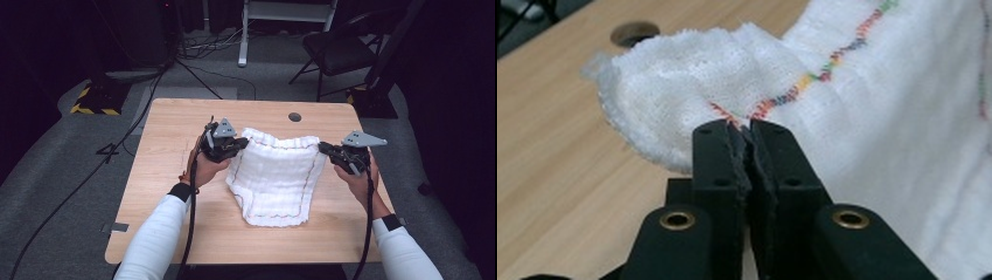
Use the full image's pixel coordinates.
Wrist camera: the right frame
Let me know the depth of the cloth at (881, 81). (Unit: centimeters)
I'd say 19 cm.

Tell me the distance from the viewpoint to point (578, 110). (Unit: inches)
The camera is 13 in from point (578, 110).

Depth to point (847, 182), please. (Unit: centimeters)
16 cm, roughly.

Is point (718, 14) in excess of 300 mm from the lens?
yes

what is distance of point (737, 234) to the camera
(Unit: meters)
Roughly 0.08 m.

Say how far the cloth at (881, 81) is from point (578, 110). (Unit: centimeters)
~25 cm

